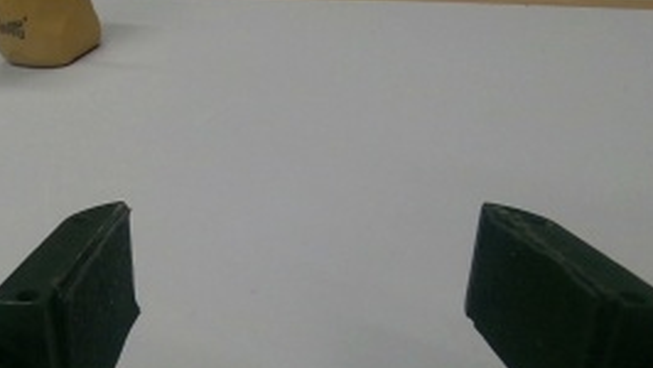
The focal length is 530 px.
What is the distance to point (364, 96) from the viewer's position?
319 mm

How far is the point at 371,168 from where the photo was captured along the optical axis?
259 mm

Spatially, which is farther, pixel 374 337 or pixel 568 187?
pixel 568 187

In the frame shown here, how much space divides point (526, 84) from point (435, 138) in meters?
0.077

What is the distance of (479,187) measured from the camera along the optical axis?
24.3 cm

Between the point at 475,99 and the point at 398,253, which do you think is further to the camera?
the point at 475,99

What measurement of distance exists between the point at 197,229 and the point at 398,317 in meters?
0.095

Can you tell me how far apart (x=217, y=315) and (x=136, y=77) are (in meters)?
0.236

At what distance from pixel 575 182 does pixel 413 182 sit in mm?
67

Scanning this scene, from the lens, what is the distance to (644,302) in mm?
77

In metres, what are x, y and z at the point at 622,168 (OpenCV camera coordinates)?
(0.126, -0.006, 0.248)

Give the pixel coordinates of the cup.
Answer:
(38, 3)

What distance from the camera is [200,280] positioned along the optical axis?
202mm

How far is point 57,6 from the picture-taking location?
0.374 meters

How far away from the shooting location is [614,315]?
0.076m

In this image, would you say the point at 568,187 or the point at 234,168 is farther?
the point at 234,168

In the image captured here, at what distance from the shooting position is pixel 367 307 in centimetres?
18.8

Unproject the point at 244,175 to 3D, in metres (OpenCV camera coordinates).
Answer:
(-0.041, -0.004, 0.260)
